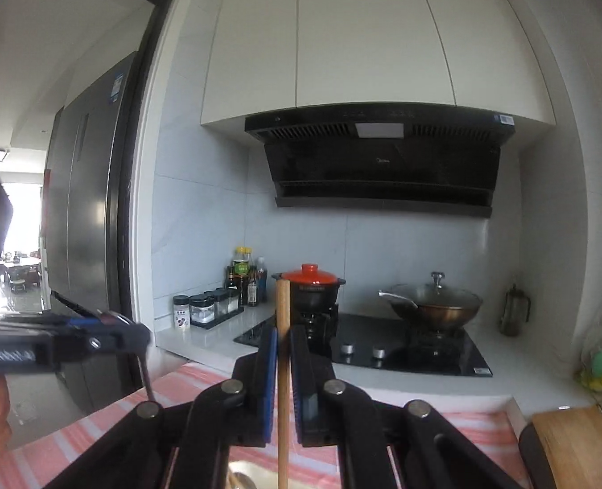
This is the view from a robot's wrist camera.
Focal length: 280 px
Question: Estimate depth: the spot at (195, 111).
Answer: 871 millimeters.

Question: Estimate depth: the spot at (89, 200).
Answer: 795 millimeters.

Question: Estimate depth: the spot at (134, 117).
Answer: 672 millimeters.

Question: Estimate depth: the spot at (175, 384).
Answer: 565 millimeters.

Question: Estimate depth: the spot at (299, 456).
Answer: 379 millimeters.

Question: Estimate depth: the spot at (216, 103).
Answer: 885 millimeters.

